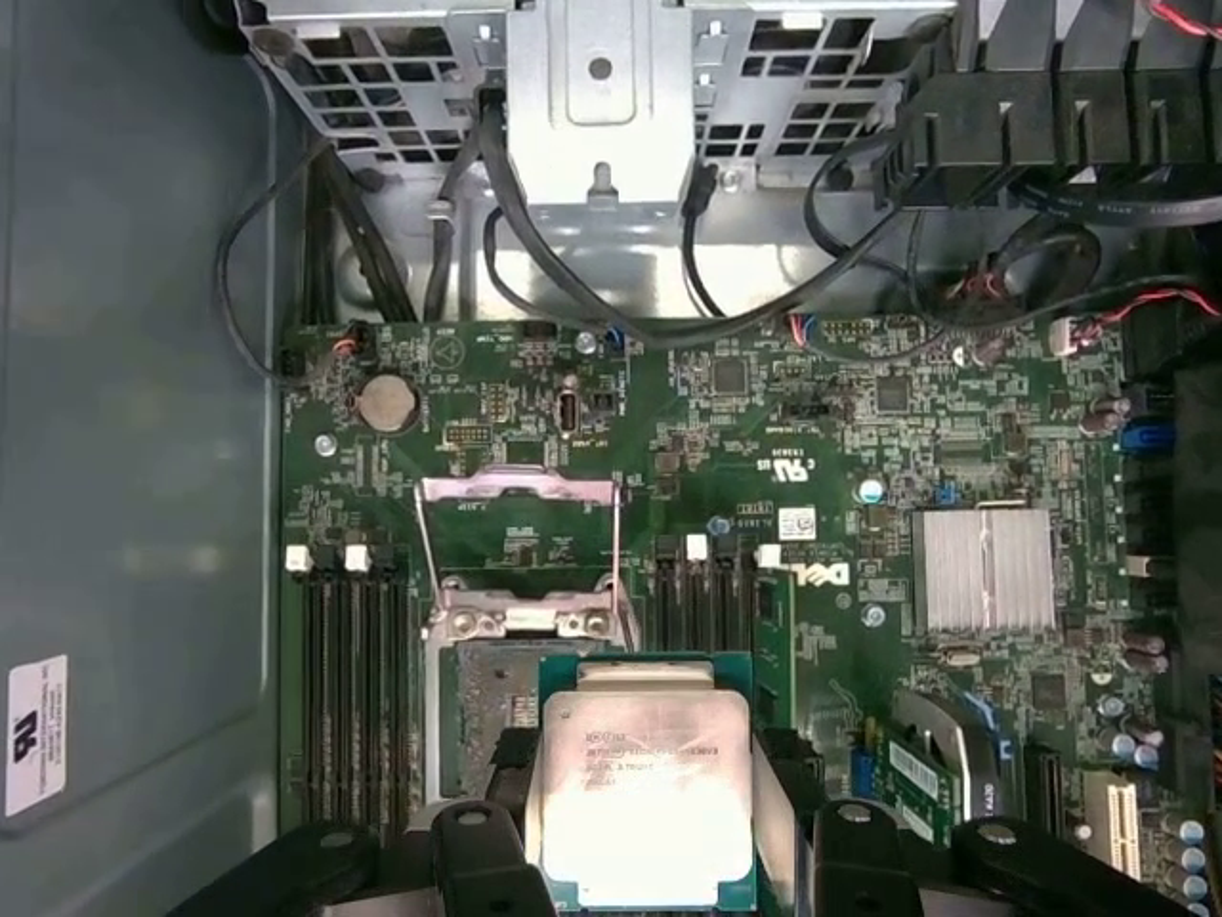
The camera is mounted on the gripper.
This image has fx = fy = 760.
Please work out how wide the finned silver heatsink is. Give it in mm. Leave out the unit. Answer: 46
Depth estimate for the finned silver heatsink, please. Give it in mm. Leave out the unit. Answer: 256
